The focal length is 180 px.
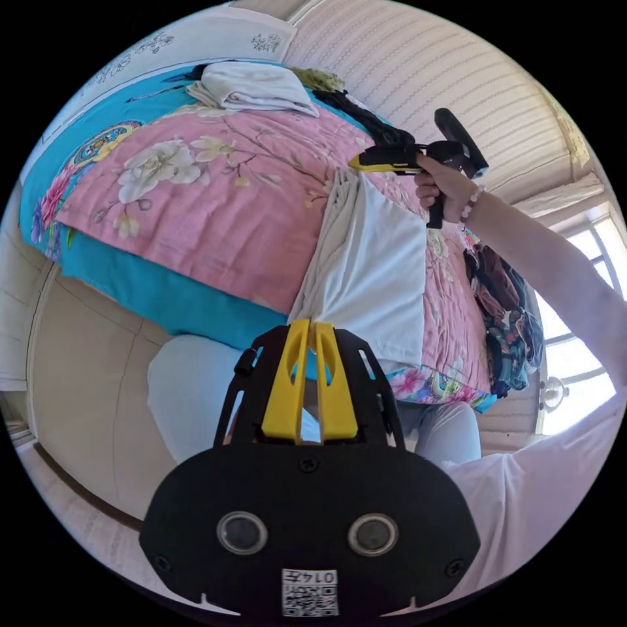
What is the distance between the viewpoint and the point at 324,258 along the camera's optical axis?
0.214 m

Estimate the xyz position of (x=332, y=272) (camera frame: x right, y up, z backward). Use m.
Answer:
(0.020, 0.055, -0.208)

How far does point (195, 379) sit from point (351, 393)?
16.4 cm

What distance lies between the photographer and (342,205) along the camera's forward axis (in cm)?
24.4

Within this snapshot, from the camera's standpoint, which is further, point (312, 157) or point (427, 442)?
point (427, 442)

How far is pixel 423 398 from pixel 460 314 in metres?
0.285

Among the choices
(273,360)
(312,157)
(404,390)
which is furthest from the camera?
(404,390)

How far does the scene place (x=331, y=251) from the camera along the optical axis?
21.8 cm

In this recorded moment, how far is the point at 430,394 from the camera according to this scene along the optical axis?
1.364 feet

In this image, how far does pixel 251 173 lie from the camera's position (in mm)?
197

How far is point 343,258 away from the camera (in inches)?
8.46

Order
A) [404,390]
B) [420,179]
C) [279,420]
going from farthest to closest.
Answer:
[404,390], [420,179], [279,420]

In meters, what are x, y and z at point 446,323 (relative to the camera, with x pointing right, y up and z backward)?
(0.332, -0.010, -0.394)

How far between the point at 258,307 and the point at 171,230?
13.3cm

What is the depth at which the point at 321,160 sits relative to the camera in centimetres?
27.4

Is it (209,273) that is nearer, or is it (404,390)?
(209,273)

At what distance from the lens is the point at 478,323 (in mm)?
586

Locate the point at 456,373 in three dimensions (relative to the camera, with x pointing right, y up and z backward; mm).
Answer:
(397, -150, -412)

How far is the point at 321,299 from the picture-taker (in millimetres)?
198

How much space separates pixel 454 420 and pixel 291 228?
25.85 inches

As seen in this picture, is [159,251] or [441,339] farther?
[441,339]

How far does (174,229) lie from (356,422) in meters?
0.232
